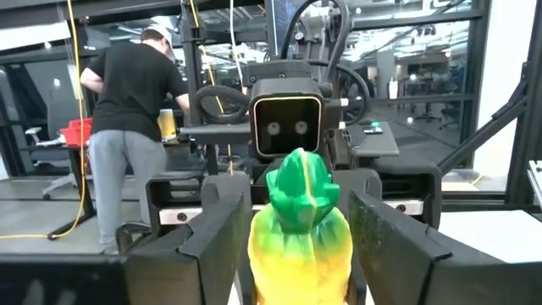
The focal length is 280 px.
> Am I, at my fingertips, closer than 4 cm to the pineapple at <298, 229>? (yes/no)
Yes
